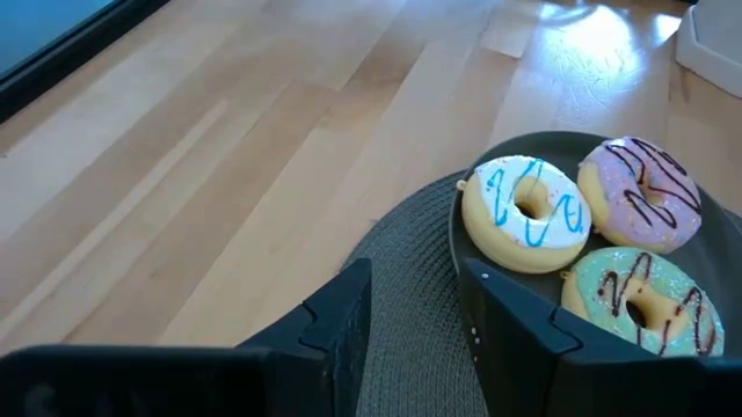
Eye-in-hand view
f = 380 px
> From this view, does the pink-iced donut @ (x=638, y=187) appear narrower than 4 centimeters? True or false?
False
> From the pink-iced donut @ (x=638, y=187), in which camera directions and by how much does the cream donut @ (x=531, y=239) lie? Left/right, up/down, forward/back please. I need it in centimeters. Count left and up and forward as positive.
(7.7, -3.3, -1.7)
